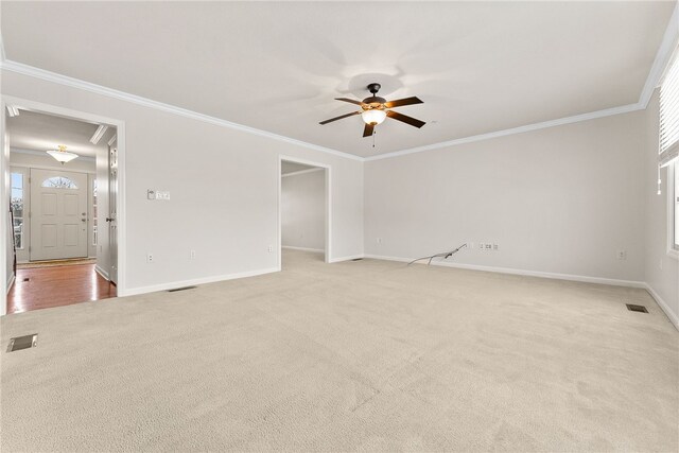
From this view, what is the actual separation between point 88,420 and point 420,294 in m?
3.28

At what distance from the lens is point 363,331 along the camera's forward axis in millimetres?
2572

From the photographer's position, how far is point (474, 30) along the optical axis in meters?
2.43

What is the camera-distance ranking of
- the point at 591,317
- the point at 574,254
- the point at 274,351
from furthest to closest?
the point at 574,254 → the point at 591,317 → the point at 274,351

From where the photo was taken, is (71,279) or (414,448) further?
(71,279)

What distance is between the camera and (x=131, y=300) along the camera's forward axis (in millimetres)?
3523

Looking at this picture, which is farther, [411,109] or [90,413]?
[411,109]

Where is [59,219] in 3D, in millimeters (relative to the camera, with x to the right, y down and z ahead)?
(-6648, -177, 6977)

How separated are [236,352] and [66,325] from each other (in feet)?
6.12

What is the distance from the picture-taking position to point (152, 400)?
5.23 ft

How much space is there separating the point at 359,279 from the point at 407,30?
3.42 metres

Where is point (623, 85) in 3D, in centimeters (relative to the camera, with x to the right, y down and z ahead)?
(336, -167, 347)

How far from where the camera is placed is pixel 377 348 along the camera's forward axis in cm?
224

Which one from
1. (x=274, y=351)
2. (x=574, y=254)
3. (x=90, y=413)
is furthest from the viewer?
(x=574, y=254)

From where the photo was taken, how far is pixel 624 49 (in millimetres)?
2707

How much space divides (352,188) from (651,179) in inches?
200

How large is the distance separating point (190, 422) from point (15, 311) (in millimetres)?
3268

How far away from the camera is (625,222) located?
13.9ft

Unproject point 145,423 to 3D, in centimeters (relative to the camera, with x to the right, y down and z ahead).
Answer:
(-93, 95, 141)

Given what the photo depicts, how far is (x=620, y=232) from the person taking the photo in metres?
4.27

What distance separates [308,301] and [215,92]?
9.22 feet

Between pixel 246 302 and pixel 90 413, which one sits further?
pixel 246 302

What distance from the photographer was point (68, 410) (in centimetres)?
150
